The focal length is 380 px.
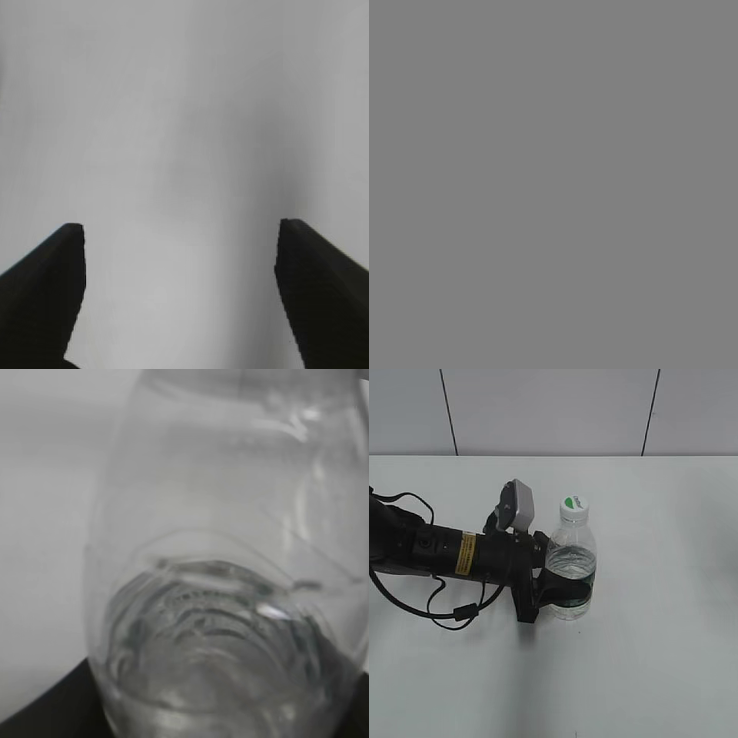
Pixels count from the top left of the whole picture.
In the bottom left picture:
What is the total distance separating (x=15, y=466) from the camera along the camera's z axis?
0.261 m

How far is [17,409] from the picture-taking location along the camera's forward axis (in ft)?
1.009

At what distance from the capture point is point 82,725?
0.233 ft

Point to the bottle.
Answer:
[235,562]

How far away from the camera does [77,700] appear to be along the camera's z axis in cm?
8.0

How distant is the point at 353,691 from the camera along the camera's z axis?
0.259ft

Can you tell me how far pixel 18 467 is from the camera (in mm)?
261

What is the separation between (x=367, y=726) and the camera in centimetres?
6.7
